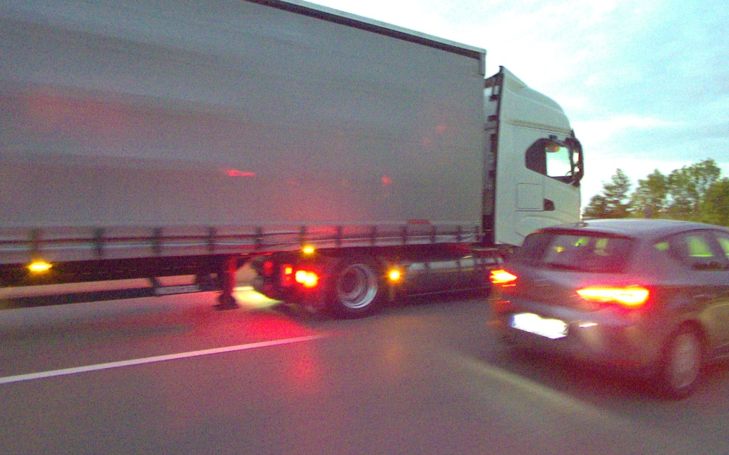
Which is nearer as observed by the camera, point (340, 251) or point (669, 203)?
point (340, 251)

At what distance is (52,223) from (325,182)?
2970mm

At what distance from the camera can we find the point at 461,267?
3.08 m

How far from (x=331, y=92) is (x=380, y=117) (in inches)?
32.6

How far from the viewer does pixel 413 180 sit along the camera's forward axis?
7432mm

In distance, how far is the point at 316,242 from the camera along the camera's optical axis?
5892 mm

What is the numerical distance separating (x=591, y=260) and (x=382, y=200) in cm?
344

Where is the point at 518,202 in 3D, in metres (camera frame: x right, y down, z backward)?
(2.69, -0.43, -7.91)

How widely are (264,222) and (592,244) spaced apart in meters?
3.61

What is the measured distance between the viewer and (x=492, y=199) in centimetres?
757

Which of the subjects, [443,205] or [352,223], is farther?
[443,205]

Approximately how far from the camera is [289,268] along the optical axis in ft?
19.4

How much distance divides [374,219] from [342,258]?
2.22 ft

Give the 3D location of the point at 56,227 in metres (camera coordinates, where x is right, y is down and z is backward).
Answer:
(-3.01, -0.01, -4.51)

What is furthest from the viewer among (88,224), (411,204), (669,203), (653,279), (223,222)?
(669,203)

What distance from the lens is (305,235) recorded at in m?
5.83

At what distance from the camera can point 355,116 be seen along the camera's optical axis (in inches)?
242

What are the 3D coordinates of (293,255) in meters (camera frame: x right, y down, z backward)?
(-0.92, 0.35, -6.01)

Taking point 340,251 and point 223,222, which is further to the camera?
point 340,251

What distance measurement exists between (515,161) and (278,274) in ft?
14.9

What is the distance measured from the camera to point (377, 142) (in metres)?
6.37

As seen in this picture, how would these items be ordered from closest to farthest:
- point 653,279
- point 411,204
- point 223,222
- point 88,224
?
point 653,279
point 88,224
point 223,222
point 411,204

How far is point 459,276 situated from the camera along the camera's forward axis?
9.81ft
